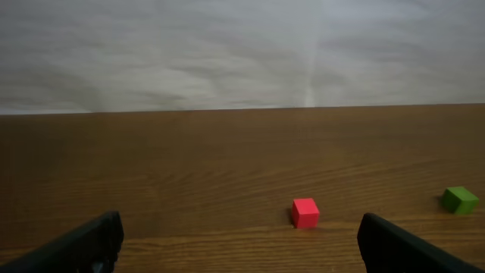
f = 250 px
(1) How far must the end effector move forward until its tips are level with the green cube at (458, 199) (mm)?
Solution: 210 mm
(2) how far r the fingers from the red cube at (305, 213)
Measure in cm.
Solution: 23.1 cm
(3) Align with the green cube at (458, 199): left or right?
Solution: right
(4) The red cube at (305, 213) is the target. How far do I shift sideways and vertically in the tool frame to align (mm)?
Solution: 74 mm right, 145 mm down
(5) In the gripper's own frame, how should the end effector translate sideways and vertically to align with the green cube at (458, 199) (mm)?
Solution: 293 mm right, 153 mm down
